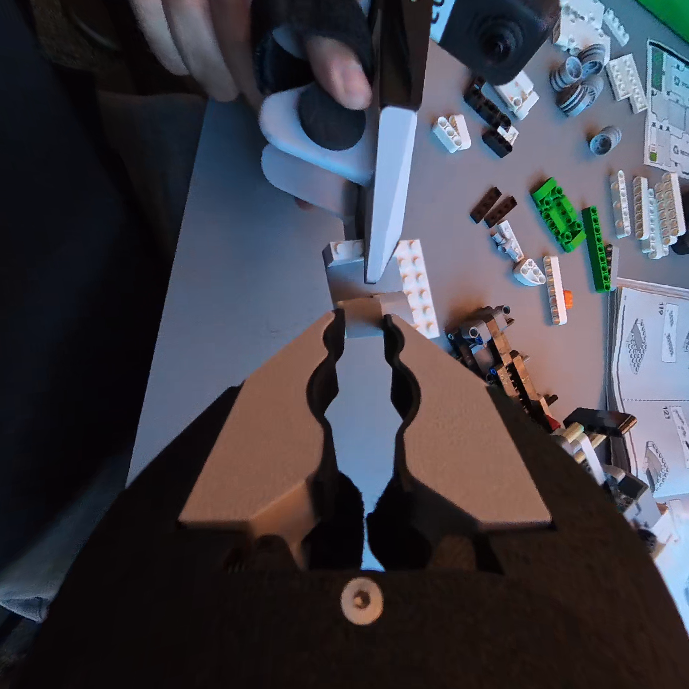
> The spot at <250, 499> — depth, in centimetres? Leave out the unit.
6.8
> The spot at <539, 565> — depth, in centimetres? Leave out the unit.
5.4
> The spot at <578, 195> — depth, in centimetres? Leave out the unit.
29.0
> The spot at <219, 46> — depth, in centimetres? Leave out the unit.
15.3
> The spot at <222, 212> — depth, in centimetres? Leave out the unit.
20.8
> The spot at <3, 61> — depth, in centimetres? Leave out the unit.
15.6
